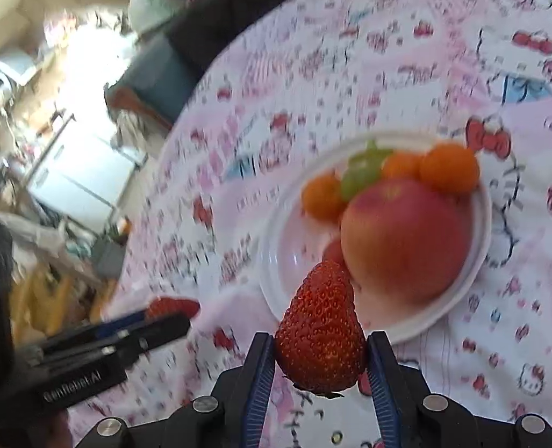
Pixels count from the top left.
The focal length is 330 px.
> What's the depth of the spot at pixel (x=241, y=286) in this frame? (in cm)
Close to 31.7 centimeters.
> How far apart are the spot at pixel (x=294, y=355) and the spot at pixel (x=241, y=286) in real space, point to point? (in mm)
Estimated: 207 millimeters.
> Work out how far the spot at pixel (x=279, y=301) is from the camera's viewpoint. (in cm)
I'd estimate 26.4 centimeters.
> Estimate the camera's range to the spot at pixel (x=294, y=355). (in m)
0.114 meters from the camera.
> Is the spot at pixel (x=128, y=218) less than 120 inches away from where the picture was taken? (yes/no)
Yes
